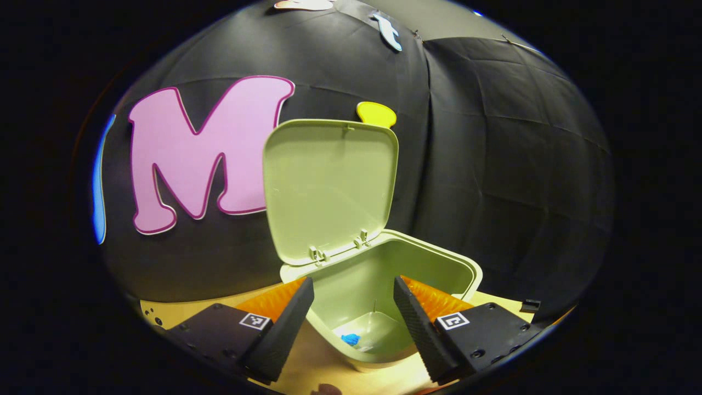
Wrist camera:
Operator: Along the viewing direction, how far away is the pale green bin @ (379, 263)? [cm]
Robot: 32 centimetres.
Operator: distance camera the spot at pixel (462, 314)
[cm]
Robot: 6 centimetres.
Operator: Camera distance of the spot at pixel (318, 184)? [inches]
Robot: 8 inches.
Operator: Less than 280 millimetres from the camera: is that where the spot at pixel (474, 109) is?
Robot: No.
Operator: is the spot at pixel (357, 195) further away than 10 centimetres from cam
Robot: Yes.
